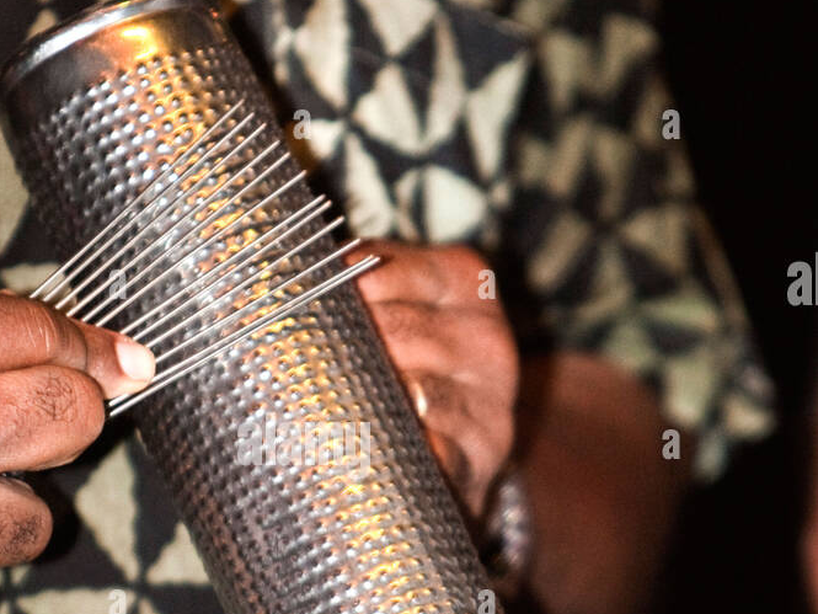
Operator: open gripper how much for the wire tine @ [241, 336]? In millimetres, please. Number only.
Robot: 2
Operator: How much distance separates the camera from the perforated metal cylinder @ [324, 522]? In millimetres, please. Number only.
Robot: 630
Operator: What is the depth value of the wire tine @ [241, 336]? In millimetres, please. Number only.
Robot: 628
